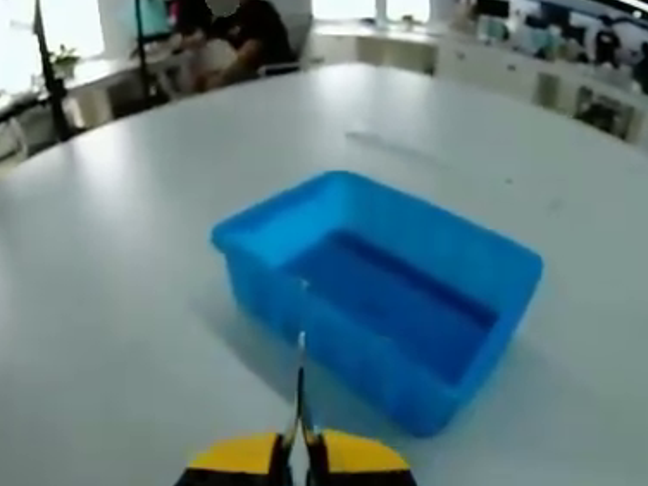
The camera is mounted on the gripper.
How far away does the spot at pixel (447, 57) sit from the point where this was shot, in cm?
I'd estimate 227cm.
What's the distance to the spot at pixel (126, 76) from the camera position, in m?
1.65m.
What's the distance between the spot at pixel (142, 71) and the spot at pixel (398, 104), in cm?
Best guess: 146cm.
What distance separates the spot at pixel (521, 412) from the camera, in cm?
It's roughly 17cm from the lens.
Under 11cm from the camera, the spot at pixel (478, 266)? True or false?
False
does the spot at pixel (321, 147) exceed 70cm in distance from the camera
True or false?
False
